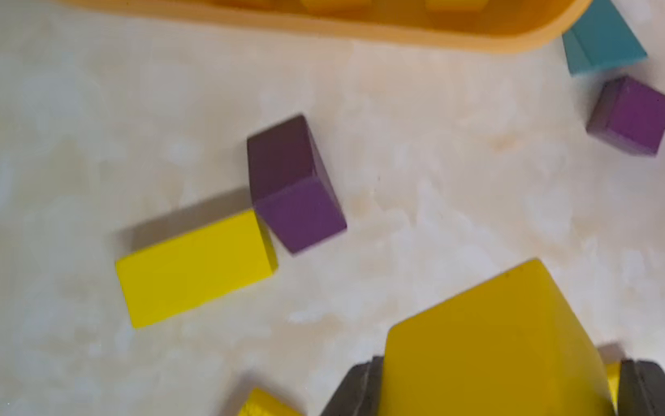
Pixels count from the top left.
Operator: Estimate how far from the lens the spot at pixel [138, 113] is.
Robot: Its depth is about 11 in.
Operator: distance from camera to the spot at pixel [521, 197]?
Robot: 11 in or so.
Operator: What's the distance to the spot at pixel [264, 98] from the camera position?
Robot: Estimated at 11 in.
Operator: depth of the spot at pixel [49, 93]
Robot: The camera is 12 in from the spot at pixel [49, 93].
